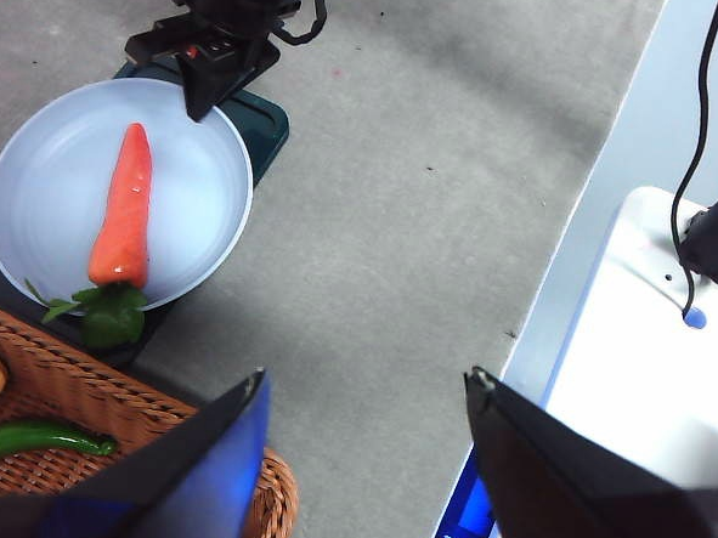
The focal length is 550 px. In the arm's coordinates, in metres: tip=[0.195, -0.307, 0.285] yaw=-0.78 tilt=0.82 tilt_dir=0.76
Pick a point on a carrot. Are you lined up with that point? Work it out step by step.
Carrot: pixel (119, 253)
Where the gripper would land if lowered vertically: (359, 492)
Error right in the image ≈ -0.175 m
Error up in the image ≈ 0.157 m
Image right, in the arm's axes = (cos(yaw), sin(yaw)) = (cos(-0.78), sin(-0.78)) = (0.711, -0.703)
Image up, in the arm's axes = (-sin(yaw), cos(yaw)) = (0.703, 0.711)
Move = error right * image right + error up * image up = -0.175 * (0.711, -0.703) + 0.157 * (0.703, 0.711) = (-0.014, 0.235) m
Goal = tip + move = (0.195, -0.307) + (-0.014, 0.235) = (0.181, -0.072) m
Length of the move = sqrt((-0.014)^2 + 0.235^2) = 0.235 m
Lined up (within 0.02 m)? 0.235 >= 0.02, so no
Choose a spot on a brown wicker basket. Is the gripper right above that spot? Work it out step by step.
Brown wicker basket: pixel (54, 380)
Where the gripper would land if lowered vertically: (359, 492)
Error right in the image ≈ -0.194 m
Error up in the image ≈ 0.061 m
Image right, in the arm's axes = (cos(yaw), sin(yaw)) = (cos(-0.78), sin(-0.78)) = (0.711, -0.703)
Image up, in the arm's axes = (-sin(yaw), cos(yaw)) = (0.703, 0.711)
Move = error right * image right + error up * image up = -0.194 * (0.711, -0.703) + 0.061 * (0.703, 0.711) = (-0.095, 0.180) m
Goal = tip + move = (0.195, -0.307) + (-0.095, 0.180) = (0.100, -0.127) m
Length of the move = sqrt((-0.095)^2 + 0.180^2) = 0.204 m
Lined up (within 0.02 m)? 0.204 >= 0.02, so no
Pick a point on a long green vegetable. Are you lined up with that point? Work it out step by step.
Long green vegetable: pixel (5, 439)
Where the gripper would land if lowered vertically: (359, 492)
Error right in the image ≈ -0.222 m
Error up in the image ≈ 0.027 m
Image right, in the arm's axes = (cos(yaw), sin(yaw)) = (cos(-0.78), sin(-0.78)) = (0.711, -0.703)
Image up, in the arm's axes = (-sin(yaw), cos(yaw)) = (0.703, 0.711)
Move = error right * image right + error up * image up = -0.222 * (0.711, -0.703) + 0.027 * (0.703, 0.711) = (-0.139, 0.175) m
Goal = tip + move = (0.195, -0.307) + (-0.139, 0.175) = (0.056, -0.132) m
Length of the move = sqrt((-0.139)^2 + 0.175^2) = 0.223 m
Lined up (within 0.02 m)? 0.223 >= 0.02, so no
